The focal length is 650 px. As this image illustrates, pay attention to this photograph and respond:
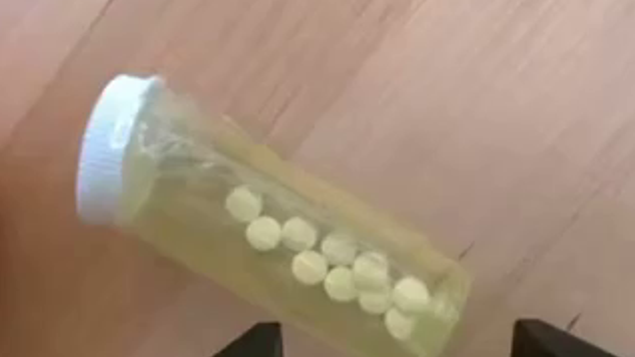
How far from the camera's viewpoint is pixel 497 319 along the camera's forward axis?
4.48 inches

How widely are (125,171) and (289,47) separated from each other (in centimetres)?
3.8

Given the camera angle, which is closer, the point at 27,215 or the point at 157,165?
the point at 157,165

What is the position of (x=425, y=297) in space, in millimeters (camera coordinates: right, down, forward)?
(18, 20, 105)

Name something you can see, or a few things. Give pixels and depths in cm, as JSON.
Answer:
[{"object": "yellow bottle", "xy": [277, 257], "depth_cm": 10.8}]

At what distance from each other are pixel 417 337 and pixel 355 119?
40 mm

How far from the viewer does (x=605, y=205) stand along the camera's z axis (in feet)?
0.364

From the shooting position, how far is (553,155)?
11.3cm

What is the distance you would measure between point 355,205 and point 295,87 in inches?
0.95

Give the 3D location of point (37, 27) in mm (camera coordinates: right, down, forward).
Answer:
(-53, -28, 130)

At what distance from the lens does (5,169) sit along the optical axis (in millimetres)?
130

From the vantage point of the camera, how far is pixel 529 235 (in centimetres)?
11.3

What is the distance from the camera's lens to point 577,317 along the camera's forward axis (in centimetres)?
11.1

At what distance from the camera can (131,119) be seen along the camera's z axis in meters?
0.108

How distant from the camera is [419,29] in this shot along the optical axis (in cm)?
11.7

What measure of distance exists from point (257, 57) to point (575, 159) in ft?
0.196
